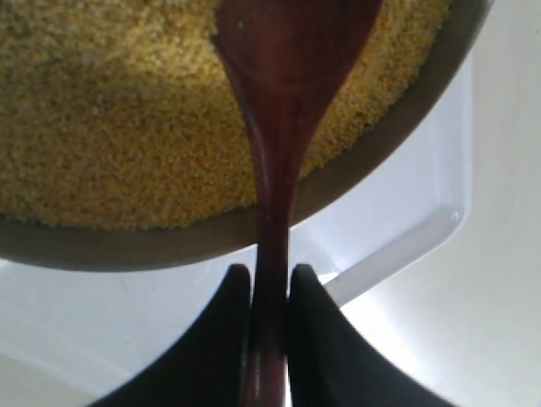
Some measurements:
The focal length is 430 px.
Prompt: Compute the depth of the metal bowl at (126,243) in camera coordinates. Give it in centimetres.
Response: Maybe 12.0 centimetres.

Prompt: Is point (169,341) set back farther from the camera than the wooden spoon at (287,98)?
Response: Yes.

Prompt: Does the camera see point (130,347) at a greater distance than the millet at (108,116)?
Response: Yes.

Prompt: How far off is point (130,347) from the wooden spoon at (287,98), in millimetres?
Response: I get 204 millimetres.

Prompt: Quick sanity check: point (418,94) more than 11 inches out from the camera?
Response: No.

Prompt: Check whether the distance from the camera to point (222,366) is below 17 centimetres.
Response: Yes.

